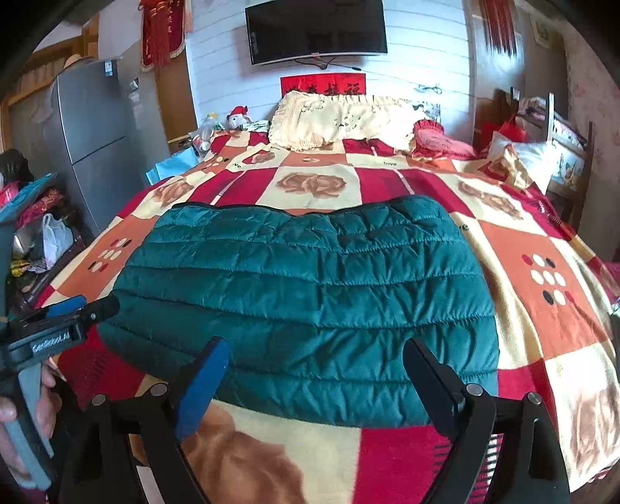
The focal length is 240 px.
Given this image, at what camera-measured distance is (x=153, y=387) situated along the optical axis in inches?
2.66

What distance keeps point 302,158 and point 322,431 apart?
3.183ft

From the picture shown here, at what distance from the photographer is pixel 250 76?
1065 millimetres

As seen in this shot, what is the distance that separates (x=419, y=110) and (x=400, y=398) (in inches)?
56.13

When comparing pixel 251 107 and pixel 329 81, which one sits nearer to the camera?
pixel 329 81

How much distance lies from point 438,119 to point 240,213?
133.3 cm

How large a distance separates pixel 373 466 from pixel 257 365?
0.142m

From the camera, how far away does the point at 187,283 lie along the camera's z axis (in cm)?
21.7

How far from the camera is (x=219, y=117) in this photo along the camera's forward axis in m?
1.261

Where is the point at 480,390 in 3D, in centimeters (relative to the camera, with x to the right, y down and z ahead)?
(6.2, 4.2, 6.4)

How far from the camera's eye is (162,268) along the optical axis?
242mm

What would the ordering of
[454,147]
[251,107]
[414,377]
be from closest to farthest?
[414,377] < [454,147] < [251,107]

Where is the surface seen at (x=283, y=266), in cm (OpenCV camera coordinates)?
(-2.6, -0.8, 21.9)

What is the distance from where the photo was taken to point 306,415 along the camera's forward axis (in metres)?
0.160

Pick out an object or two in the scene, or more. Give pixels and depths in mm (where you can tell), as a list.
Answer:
- wall television [316,33]
- red cushion [433,140]: 898 mm
- grey fridge [92,131]
- wooden chair [561,140]
- dark teal quilted jacket [310,287]: 209 mm

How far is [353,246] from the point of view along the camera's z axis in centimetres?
24.7

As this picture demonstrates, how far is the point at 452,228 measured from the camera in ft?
0.781

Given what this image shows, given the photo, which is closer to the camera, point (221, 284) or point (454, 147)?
point (221, 284)
